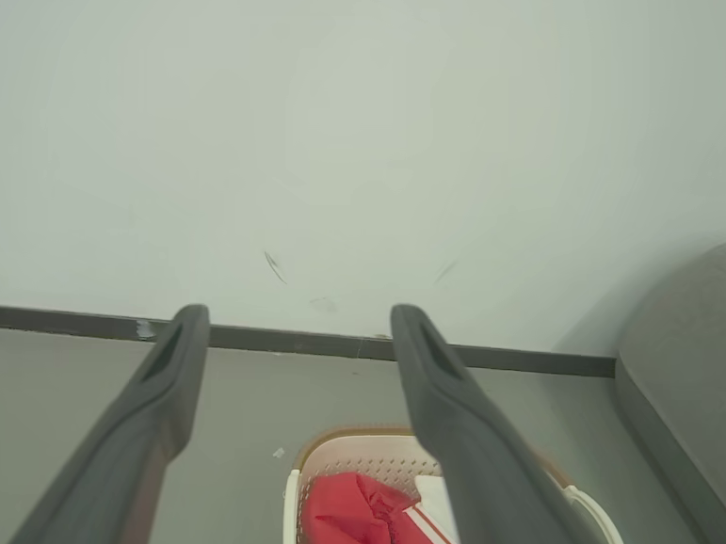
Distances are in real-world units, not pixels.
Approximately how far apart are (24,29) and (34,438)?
19.61 inches

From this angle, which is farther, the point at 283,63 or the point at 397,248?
the point at 397,248

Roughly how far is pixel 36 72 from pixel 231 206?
0.901 ft

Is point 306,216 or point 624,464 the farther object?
point 624,464

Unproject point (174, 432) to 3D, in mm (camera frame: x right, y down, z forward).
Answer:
(-35, 30, 85)

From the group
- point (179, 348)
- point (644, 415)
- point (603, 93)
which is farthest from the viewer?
point (644, 415)

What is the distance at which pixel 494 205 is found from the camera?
642 mm

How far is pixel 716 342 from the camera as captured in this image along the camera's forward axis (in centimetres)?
59.3

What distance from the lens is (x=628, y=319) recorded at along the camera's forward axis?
31.18 inches

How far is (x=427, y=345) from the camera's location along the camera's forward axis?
9.4cm

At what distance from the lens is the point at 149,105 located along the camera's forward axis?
516 mm

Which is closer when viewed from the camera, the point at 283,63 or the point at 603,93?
the point at 283,63

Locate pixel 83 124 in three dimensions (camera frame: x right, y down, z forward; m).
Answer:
(-0.338, -0.179, 0.520)

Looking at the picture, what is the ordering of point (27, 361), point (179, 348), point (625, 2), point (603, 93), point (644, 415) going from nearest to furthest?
1. point (179, 348)
2. point (625, 2)
3. point (603, 93)
4. point (27, 361)
5. point (644, 415)

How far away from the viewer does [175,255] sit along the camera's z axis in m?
0.646

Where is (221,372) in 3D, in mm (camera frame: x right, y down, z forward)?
(-219, 158, 709)

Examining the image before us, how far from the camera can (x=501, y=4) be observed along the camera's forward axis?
0.491m

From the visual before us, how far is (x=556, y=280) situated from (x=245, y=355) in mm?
497

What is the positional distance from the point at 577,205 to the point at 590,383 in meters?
0.364

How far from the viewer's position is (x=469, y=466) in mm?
72

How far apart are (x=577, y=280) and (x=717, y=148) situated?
241mm

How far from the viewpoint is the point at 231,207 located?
0.609 metres

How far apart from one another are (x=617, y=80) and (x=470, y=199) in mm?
210
